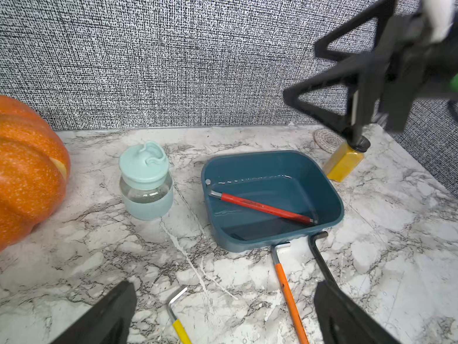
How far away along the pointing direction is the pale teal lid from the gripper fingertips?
18.5 centimeters
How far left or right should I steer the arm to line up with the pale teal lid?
left by 10.5 centimeters
